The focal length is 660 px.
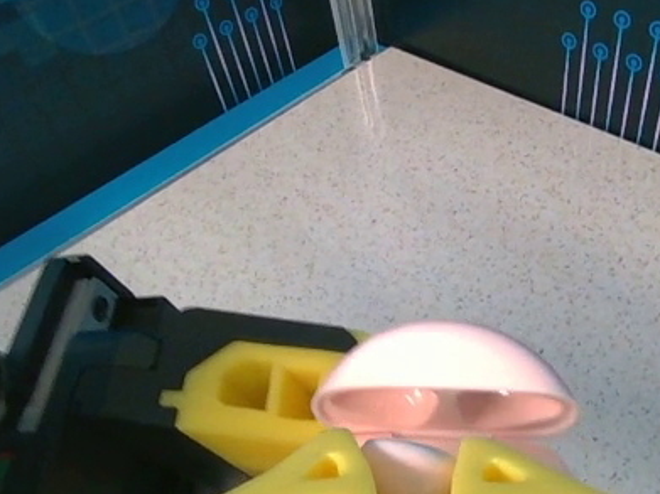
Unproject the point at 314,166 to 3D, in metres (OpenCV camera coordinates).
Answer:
(-0.015, -0.087, 0.716)

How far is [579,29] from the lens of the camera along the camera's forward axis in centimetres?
62.5

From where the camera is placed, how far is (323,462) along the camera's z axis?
0.084 meters

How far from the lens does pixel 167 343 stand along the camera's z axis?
0.141 m

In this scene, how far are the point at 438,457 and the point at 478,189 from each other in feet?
1.892

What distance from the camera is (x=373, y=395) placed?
119mm

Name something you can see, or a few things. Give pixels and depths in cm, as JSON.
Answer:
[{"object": "open case lid", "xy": [448, 385], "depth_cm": 10.9}]

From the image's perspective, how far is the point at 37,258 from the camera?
2.328 ft

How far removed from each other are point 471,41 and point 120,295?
0.673 metres

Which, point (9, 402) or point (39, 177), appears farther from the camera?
point (39, 177)

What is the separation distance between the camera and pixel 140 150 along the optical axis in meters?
0.790

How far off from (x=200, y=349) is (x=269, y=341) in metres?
0.014

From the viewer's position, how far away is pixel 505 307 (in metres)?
0.536

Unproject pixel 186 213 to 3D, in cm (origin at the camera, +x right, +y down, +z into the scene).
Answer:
(-14.5, -3.5, 70.0)

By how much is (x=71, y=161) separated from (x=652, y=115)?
0.606 metres

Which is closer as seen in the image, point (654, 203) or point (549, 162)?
point (654, 203)

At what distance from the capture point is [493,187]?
63.7cm

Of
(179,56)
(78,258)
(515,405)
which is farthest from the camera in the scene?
(179,56)
